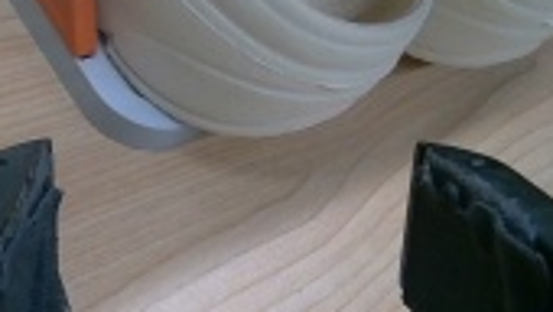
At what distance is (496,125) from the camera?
11.93 inches

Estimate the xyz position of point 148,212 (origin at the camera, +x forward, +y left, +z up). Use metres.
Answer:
(0.198, 0.037, -0.016)

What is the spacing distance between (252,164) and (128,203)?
0.046 m

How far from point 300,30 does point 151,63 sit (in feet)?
0.143

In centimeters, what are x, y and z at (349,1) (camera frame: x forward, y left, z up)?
(21.5, -2.0, 4.5)

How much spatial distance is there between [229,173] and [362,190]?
5.1 cm

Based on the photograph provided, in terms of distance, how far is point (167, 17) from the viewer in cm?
18.3

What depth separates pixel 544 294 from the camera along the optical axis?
76 millimetres

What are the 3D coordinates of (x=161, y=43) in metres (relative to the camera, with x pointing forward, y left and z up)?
(0.187, 0.031, 0.030)

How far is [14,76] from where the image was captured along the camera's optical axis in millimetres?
197

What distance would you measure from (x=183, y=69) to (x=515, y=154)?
0.539 feet

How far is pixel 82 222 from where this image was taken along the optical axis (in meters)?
0.185

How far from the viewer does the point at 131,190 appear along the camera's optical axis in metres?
0.199

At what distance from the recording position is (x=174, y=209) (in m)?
0.203

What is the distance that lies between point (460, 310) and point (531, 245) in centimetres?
1.6

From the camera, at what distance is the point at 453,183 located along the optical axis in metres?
0.095

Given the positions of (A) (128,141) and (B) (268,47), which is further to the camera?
(A) (128,141)

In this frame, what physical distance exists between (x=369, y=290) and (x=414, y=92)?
0.304ft

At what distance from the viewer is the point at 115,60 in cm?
20.1
